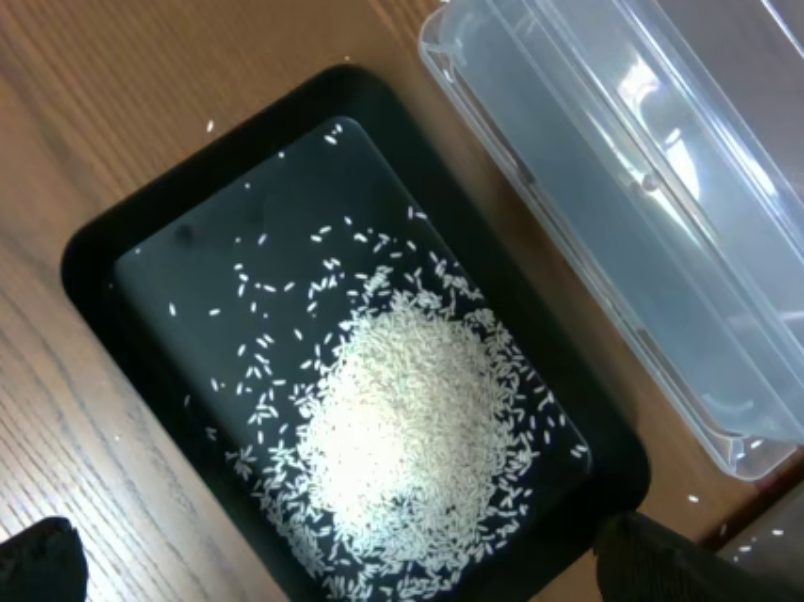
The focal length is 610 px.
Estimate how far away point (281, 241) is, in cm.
33.0
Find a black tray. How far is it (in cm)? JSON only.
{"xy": [225, 198], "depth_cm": 32.7}
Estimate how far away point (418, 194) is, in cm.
33.9
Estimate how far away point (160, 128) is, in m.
0.325
